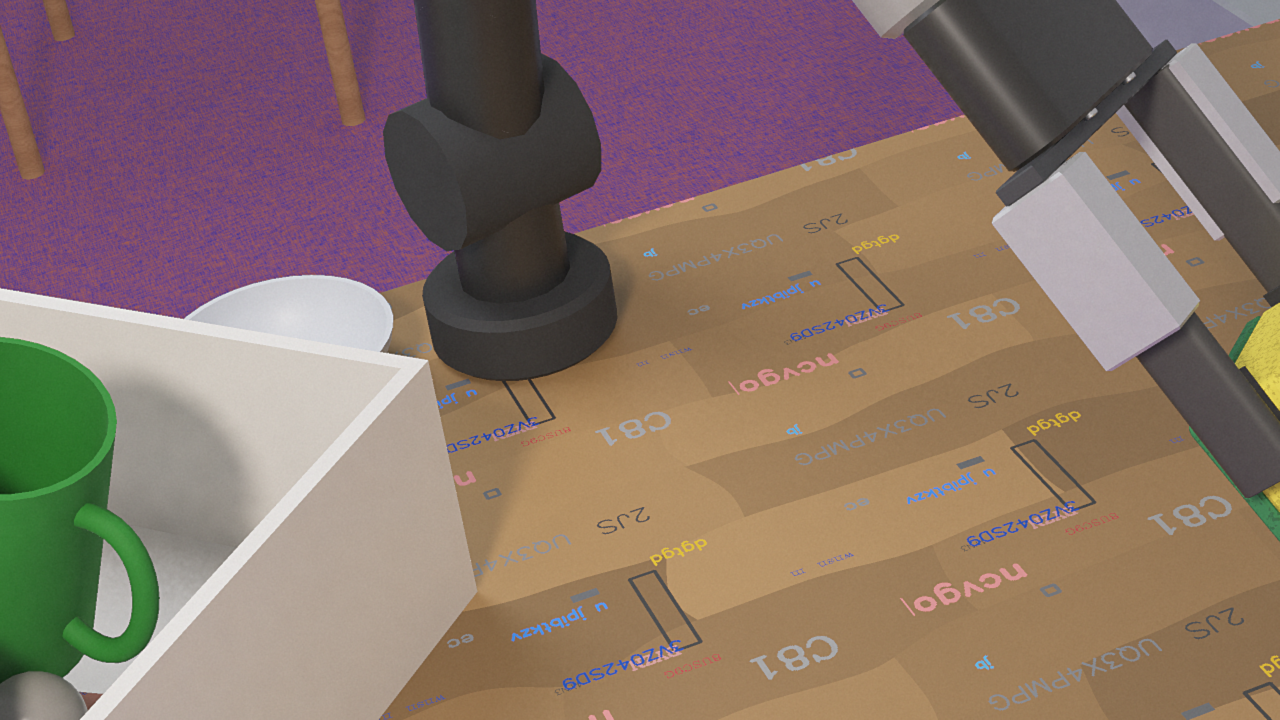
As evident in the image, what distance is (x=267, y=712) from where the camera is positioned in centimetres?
86.1

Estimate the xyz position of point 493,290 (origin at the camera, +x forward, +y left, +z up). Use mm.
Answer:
(1118, 71, 33)

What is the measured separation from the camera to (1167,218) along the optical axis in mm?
1175

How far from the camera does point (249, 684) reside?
84.7 centimetres

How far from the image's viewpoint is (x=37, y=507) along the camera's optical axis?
823mm

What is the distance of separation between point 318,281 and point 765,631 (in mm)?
334

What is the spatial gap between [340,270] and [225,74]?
0.55m

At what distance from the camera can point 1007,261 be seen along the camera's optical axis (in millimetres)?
1160

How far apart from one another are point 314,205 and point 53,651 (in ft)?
5.62

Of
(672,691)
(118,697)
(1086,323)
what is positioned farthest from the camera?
(672,691)

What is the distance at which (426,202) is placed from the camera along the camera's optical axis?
3.598 feet

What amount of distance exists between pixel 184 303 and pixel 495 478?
1.43 m

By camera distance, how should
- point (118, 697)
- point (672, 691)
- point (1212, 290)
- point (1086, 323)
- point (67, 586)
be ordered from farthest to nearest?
point (1212, 290) → point (672, 691) → point (67, 586) → point (118, 697) → point (1086, 323)

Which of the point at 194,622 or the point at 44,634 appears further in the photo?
the point at 44,634

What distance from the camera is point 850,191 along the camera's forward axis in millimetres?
1238

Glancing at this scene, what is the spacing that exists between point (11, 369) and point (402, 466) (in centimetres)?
15.5

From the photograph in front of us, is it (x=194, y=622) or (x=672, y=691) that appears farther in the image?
(x=672, y=691)

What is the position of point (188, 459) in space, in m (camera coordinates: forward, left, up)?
(1.018, 0.198, -0.044)

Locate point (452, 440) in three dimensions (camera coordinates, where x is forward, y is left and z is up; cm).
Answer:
(109.2, 8.8, -3.8)

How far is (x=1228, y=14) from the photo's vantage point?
196.9 cm

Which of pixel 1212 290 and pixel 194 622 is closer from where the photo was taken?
pixel 194 622

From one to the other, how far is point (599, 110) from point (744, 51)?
0.20 metres

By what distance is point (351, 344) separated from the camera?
115.2 centimetres
